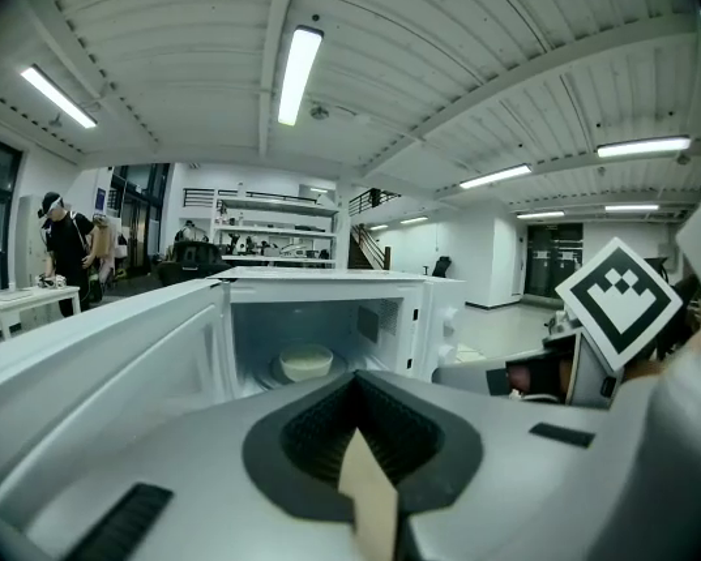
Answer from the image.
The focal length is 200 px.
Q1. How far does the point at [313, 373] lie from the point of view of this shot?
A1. Approx. 13.4 in

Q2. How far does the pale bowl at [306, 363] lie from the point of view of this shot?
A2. Approx. 13.7 in

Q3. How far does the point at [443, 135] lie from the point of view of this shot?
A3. Approx. 89.2 in

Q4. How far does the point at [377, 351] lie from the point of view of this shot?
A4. Approx. 17.4 in

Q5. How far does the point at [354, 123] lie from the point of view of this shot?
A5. Approx. 88.9 in

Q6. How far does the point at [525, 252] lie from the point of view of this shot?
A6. Approx. 186.8 in

